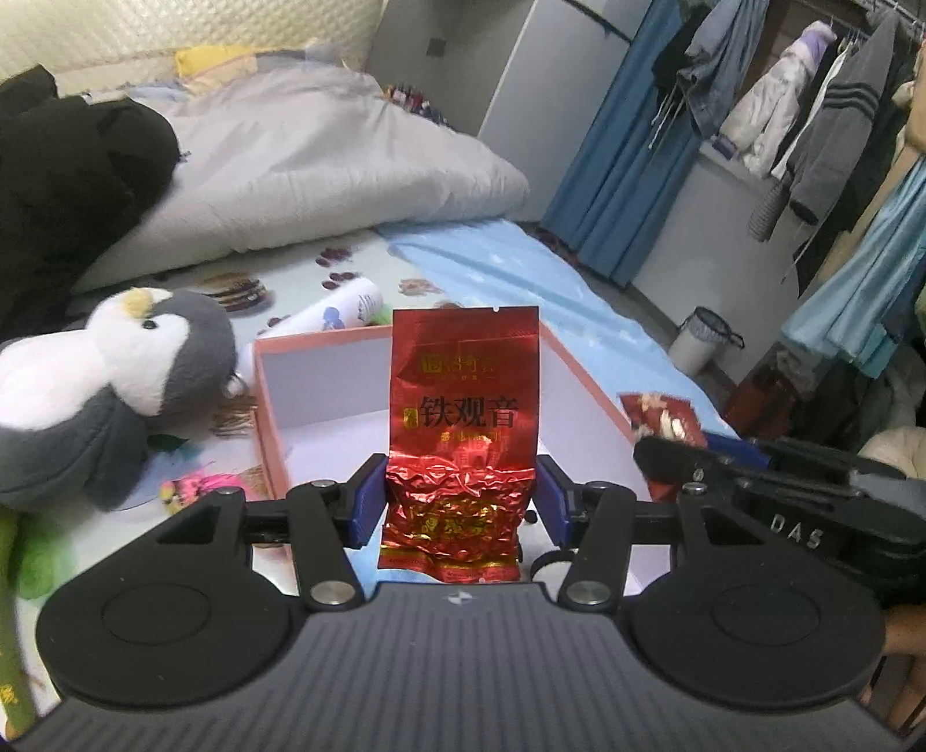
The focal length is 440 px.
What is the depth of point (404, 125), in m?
1.014
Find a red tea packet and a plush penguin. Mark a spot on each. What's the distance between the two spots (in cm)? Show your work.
Red tea packet: pixel (463, 417), depth ≈ 14.7 cm
Plush penguin: pixel (116, 371), depth ≈ 27.1 cm
Difference in the image plane ≈ 28.3 cm
Depth difference = 27.1 − 14.7 = 12.4 cm
Distance = √(difference in the image plane² + depth difference²) = √(28.3² + 12.4²) = 30.9 cm
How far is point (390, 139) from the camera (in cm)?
94.0
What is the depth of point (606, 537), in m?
0.078
